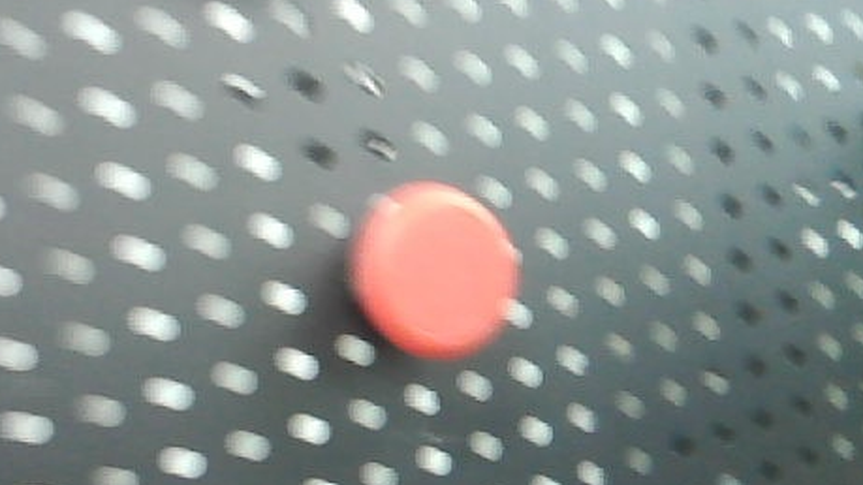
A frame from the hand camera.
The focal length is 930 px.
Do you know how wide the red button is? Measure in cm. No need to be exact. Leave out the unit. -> 4
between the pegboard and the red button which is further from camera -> pegboard
